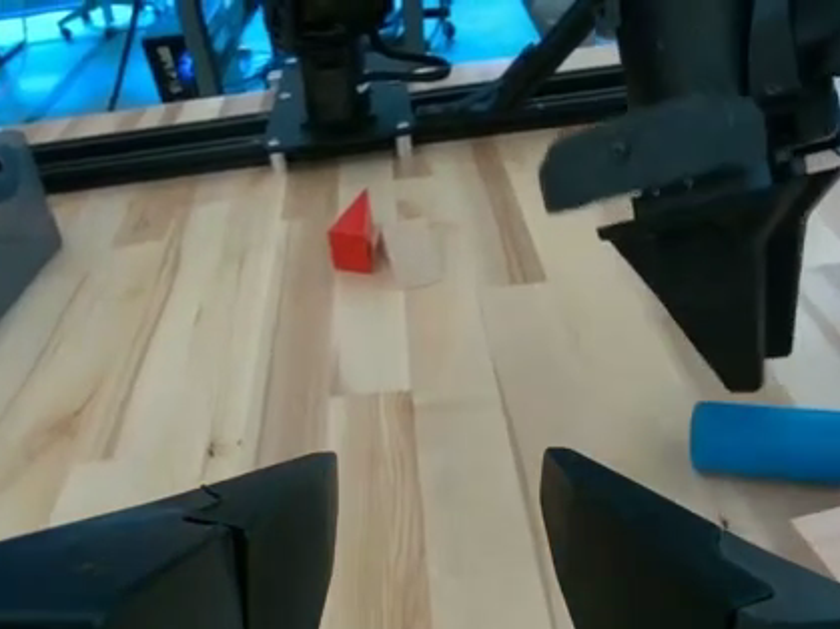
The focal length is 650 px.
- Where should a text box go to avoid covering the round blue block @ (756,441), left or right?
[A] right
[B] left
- B
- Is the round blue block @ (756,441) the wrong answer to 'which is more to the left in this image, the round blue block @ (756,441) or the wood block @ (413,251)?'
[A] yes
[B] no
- A
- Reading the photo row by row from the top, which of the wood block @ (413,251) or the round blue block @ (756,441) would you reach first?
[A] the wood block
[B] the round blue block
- A
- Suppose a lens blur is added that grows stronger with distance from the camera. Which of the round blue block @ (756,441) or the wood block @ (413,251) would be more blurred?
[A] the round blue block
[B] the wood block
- B
